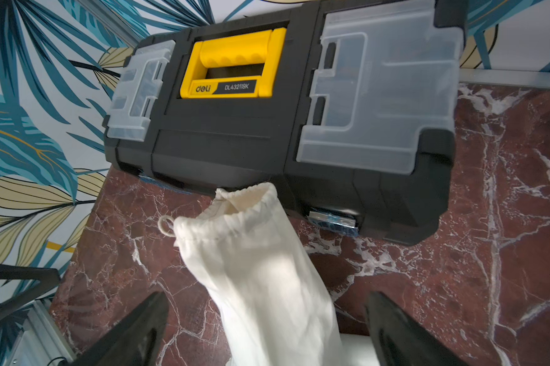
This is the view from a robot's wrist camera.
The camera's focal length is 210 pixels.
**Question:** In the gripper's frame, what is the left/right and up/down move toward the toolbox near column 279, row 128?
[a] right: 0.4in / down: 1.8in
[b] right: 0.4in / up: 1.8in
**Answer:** b

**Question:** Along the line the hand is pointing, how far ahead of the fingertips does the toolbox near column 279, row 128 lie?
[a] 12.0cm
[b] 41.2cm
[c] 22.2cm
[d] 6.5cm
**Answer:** a

